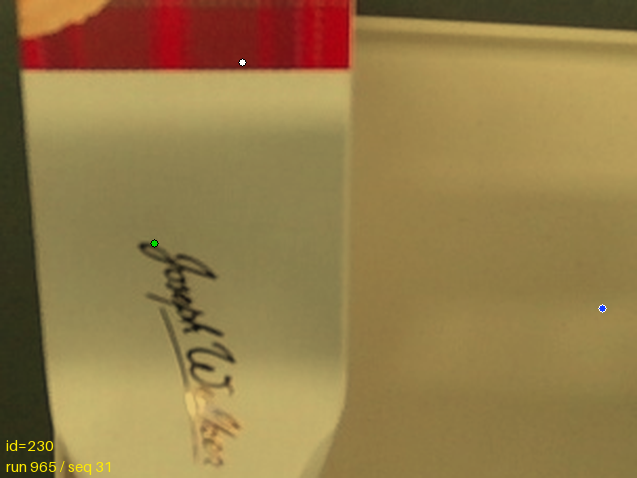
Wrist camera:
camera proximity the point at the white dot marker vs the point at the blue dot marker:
the point at the white dot marker
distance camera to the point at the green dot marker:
10.1cm
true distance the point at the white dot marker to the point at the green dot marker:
2.5cm
